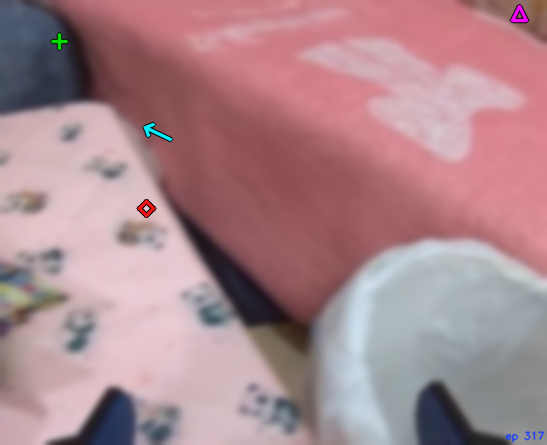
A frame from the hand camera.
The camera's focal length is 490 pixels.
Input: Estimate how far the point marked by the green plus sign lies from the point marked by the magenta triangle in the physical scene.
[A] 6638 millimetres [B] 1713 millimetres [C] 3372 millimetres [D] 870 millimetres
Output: D
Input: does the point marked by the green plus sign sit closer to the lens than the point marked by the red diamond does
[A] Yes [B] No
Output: B
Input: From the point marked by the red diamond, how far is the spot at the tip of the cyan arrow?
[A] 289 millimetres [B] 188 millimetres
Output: A
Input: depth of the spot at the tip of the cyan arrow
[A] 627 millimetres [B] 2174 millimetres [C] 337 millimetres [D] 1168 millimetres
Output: A
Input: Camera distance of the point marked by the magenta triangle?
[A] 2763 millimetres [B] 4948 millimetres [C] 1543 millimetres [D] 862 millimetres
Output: D
